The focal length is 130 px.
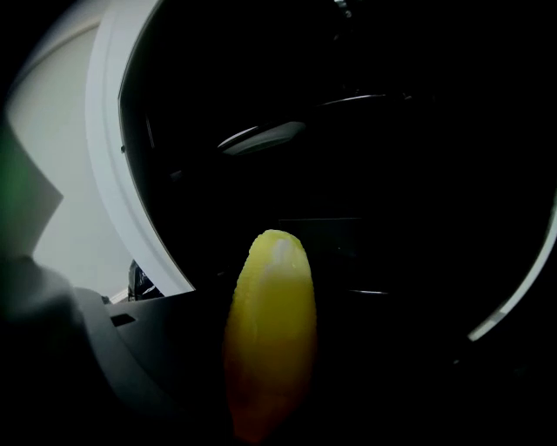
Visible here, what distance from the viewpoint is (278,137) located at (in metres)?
0.195

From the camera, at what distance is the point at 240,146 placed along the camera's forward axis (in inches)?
7.76

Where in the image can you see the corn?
[269, 339]

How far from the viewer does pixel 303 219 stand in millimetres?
388

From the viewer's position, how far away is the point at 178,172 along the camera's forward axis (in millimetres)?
183
